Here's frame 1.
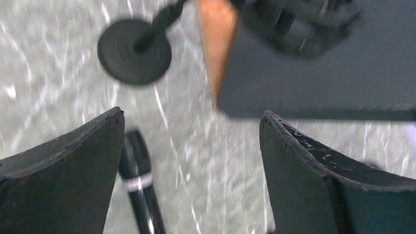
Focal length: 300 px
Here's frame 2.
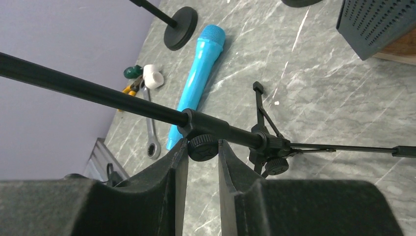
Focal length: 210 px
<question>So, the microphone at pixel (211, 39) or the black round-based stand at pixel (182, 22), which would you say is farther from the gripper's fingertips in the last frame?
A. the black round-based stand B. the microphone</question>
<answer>A.</answer>
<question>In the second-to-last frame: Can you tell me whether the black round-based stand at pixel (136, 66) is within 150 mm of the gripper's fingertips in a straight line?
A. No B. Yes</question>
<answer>A.</answer>
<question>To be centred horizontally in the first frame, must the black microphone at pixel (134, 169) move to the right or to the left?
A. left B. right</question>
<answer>B.</answer>
